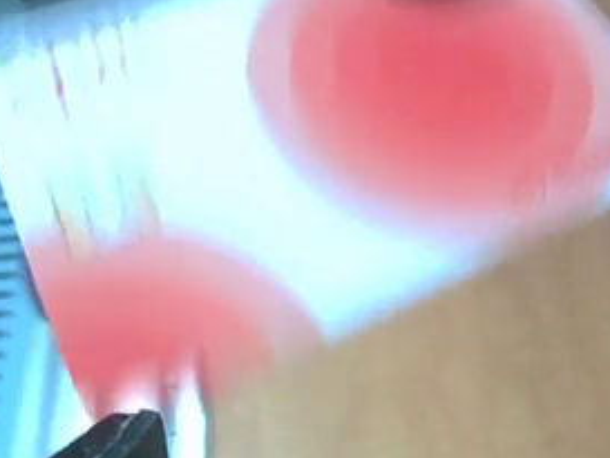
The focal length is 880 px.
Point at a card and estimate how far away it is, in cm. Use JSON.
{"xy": [262, 146], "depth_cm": 10.8}
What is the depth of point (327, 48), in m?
0.12
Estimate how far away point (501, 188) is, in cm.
11.0
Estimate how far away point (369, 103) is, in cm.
11.4
